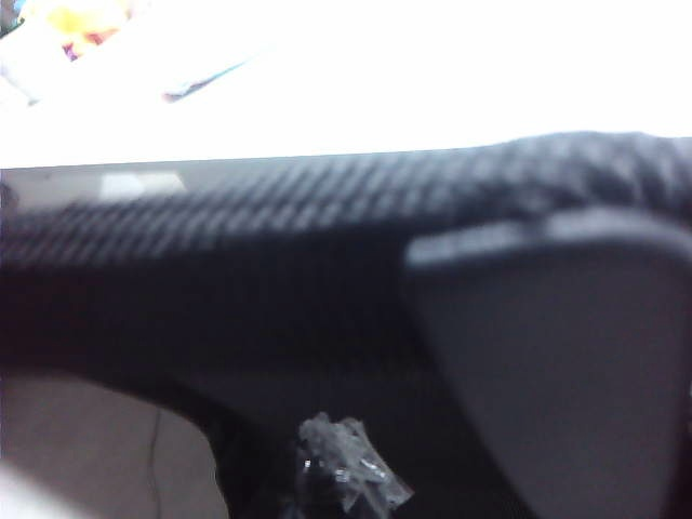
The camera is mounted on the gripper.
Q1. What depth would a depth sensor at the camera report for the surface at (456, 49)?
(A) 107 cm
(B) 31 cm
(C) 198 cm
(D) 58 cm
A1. (D) 58 cm

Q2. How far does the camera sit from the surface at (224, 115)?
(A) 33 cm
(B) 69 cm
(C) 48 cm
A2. (B) 69 cm

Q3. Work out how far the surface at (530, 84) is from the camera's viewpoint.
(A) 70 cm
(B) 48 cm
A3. (B) 48 cm

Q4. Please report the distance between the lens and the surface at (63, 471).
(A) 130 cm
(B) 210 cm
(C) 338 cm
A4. (A) 130 cm

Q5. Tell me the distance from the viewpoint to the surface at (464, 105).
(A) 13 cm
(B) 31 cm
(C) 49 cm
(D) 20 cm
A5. (C) 49 cm

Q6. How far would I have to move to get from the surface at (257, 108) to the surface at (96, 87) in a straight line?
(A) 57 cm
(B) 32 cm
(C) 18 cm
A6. (A) 57 cm

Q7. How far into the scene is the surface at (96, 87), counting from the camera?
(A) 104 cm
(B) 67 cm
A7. (A) 104 cm

